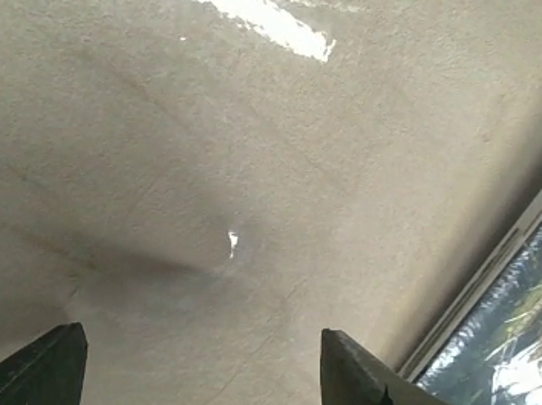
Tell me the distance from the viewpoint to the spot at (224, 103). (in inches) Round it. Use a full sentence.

From the viewpoint of this photo, the spot at (224, 103) is 6 inches away.

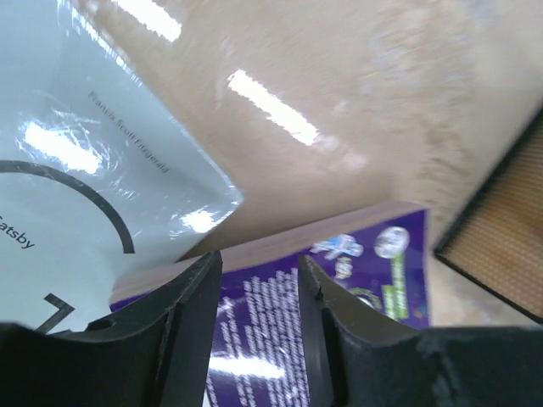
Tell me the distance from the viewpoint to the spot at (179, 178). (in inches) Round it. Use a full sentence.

From the viewpoint of this photo, the spot at (179, 178) is 7 inches away.

